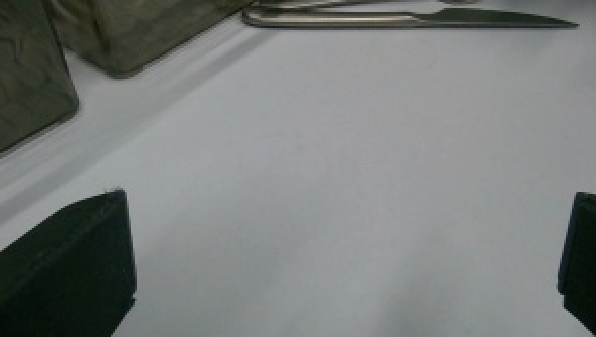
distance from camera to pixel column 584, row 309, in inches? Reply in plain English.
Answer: From where the picture was taken, pixel column 584, row 309 is about 3 inches away.
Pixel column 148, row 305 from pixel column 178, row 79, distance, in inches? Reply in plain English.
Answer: From pixel column 148, row 305 to pixel column 178, row 79 it is 5 inches.
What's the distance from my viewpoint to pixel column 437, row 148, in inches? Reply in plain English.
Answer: In camera coordinates, pixel column 437, row 148 has a depth of 8 inches.
